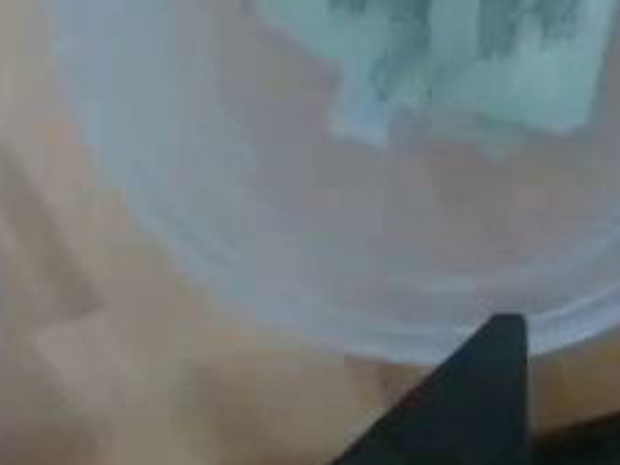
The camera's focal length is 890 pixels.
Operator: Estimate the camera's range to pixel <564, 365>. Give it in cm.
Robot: 19.7 cm
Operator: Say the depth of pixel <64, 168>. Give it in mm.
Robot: 196 mm
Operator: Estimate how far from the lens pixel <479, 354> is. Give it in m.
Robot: 0.084 m
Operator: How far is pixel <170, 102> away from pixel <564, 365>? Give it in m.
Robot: 0.102 m
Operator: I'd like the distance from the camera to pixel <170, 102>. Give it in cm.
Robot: 18.6 cm
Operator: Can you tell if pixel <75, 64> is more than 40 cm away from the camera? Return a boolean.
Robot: false
